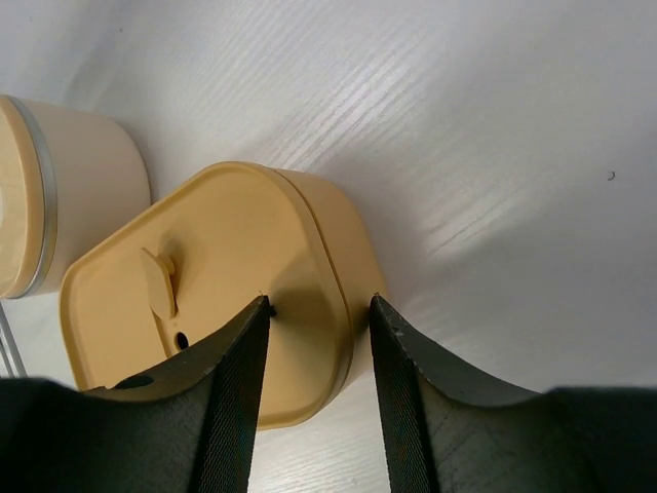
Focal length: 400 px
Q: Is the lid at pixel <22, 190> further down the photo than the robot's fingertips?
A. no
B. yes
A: A.
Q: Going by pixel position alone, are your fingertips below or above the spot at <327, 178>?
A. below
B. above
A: A.
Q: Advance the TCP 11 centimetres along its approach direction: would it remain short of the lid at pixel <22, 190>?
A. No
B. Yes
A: A.
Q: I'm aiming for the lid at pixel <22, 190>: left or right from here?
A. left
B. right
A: A.
